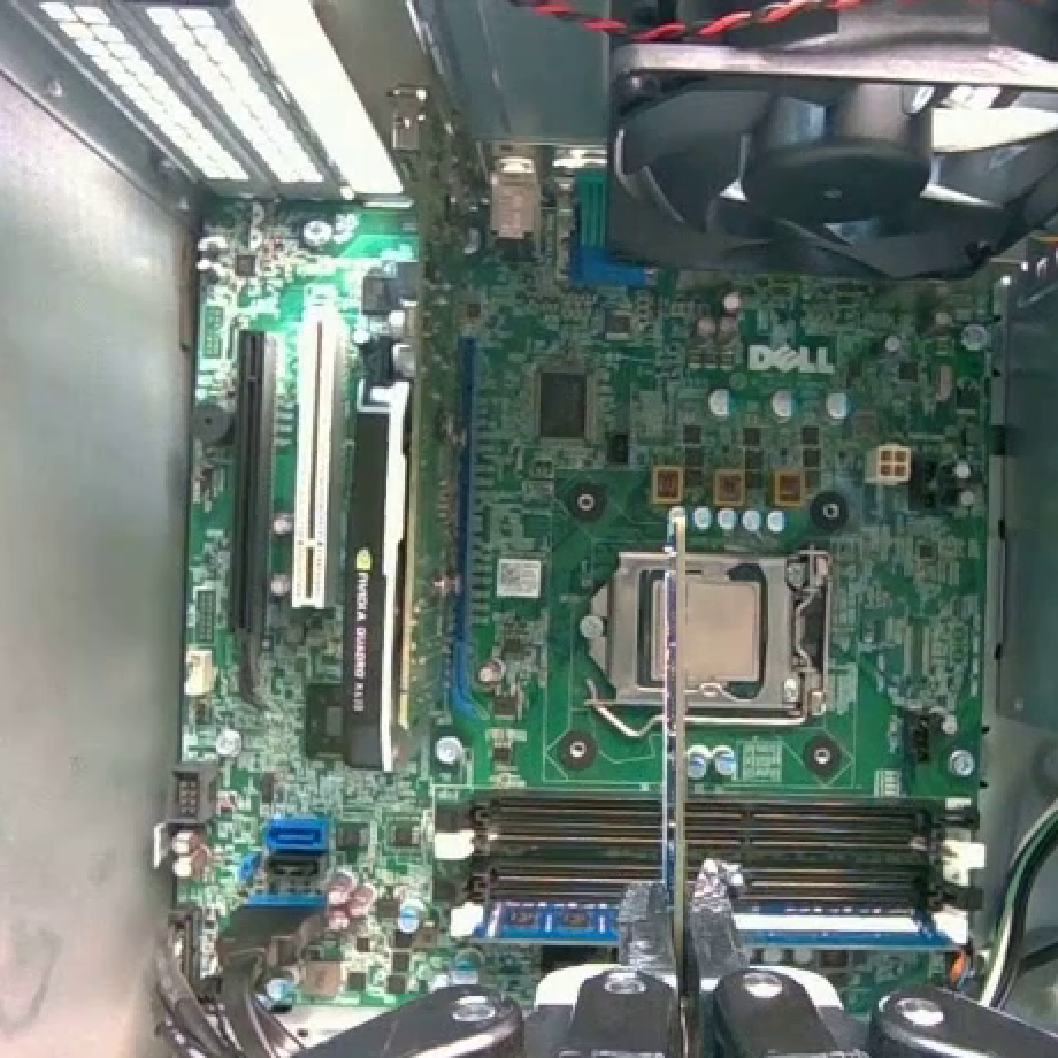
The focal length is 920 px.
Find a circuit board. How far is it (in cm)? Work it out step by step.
Pixel: (808, 415)
Endpoints: (189, 588), (982, 608)
Size in the image = sqrt((982 - 189)^2 + (608 - 588)^2) = 793 px
Actual size: about 24.3 cm
Distance = focal length * actual size / size in the image = 920 * 24.3 / 793 = 28.2 cm
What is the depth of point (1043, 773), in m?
0.293
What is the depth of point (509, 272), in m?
0.279
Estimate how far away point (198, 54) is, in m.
0.197
